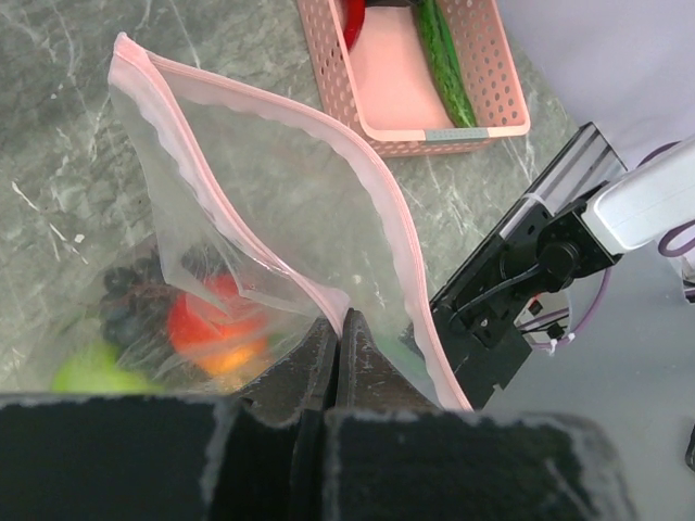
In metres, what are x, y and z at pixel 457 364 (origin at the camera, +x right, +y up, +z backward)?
(0.117, -0.110, -0.493)

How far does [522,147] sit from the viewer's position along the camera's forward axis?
60.8cm

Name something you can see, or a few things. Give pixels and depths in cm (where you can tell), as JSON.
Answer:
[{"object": "pink perforated plastic basket", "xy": [330, 76], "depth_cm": 46.2}, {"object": "grey strip", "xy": [455, 135], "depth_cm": 45.2}, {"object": "zip-top bag", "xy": [266, 185]}]

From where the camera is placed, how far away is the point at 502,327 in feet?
1.712

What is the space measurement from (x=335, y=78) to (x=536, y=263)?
27.1 cm

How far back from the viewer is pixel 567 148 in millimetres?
645

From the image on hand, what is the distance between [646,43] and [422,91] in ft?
0.940

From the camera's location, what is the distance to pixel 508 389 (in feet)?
1.687

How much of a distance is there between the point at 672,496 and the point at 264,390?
2.389 ft

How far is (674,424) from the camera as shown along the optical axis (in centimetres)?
61.6

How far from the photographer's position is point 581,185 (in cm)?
63.8

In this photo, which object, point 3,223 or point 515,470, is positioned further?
point 3,223

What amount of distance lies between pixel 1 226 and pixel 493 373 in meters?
0.472

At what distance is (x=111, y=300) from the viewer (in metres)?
0.379

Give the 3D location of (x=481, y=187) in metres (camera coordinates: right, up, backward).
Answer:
(0.163, 0.089, -0.563)

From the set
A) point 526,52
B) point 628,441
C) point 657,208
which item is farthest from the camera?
point 526,52

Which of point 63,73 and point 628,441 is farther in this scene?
point 628,441

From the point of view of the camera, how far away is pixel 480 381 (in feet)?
1.640
